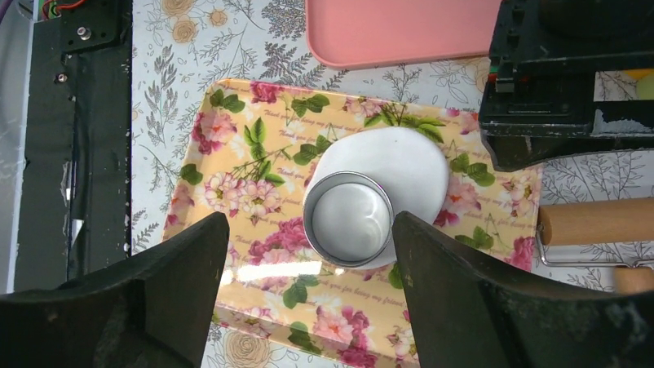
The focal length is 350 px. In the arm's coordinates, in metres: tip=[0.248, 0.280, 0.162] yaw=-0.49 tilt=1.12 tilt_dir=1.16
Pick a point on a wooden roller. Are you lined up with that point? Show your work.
Wooden roller: pixel (607, 221)
Where the gripper would land, going straight down: (340, 239)
Offset right in the picture ≈ 0.189 m
Offset up in the picture ≈ 0.008 m
Picture right, in the arm's axes = (cos(yaw), sin(yaw)) = (cos(-0.49), sin(-0.49)) = (0.882, -0.471)
Picture up, in the arm's axes = (-sin(yaw), cos(yaw)) = (0.471, 0.882)
Move = offset right × picture right + offset up × picture up = 0.189 × (0.882, -0.471) + 0.008 × (0.471, 0.882) = (0.170, -0.082) m
Goal = tip + move = (0.248, 0.280) + (0.170, -0.082) = (0.418, 0.198) m
Length of the move = √(0.170² + (-0.082)²) = 0.189 m
Lined up (within 0.02 m)? 0.189 ≥ 0.02, so no
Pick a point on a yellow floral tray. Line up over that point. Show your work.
Yellow floral tray: pixel (324, 308)
Where the gripper would land, going straight down: (340, 239)
Offset right in the picture ≈ -0.016 m
Offset up in the picture ≈ -0.055 m
Picture right, in the arm's axes = (cos(yaw), sin(yaw)) = (cos(-0.49), sin(-0.49)) = (0.882, -0.471)
Picture up, in the arm's axes = (-sin(yaw), cos(yaw)) = (0.471, 0.882)
Move = offset right × picture right + offset up × picture up = -0.016 × (0.882, -0.471) + (-0.055) × (0.471, 0.882) = (-0.040, -0.041) m
Goal = tip + move = (0.248, 0.280) + (-0.040, -0.041) = (0.208, 0.239) m
Length of the move = √((-0.040)² + (-0.041)²) = 0.057 m
Lined up before moving (within 0.02 m)? 0.057 ≥ 0.02, so no
